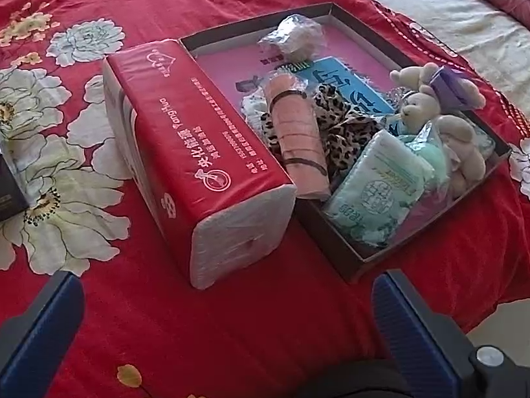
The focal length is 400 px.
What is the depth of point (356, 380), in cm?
23.3
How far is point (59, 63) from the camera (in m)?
0.448
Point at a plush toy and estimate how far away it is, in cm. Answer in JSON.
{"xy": [426, 104], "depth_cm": 33.2}
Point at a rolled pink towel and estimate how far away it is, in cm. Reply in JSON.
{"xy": [298, 137], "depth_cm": 27.5}
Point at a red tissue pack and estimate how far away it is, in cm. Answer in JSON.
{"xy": [200, 156], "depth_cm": 24.5}
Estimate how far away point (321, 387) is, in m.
0.241
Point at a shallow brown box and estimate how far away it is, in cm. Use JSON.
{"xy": [349, 266], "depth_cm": 27.2}
